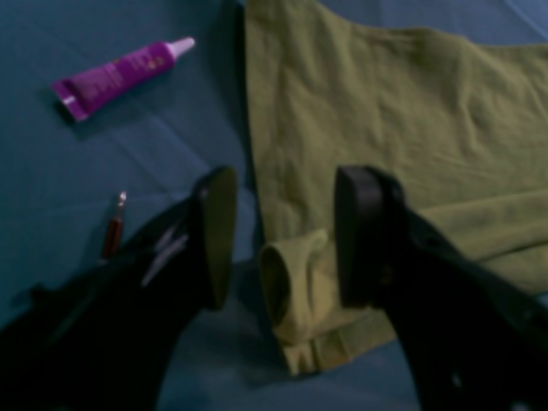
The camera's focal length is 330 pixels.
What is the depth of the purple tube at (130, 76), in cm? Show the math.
True span ≈ 7.1 cm
Edge pixels: (63, 103), (178, 58)
Span in the image = √((178 − 63)² + (103 − 58)²) = 123 px
Depth = focal length × true span ÷ span in the image = 330 × 7.1 ÷ 123 = 19.0 cm
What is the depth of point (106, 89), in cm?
19.1
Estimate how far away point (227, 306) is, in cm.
20.2
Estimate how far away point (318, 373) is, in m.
0.21
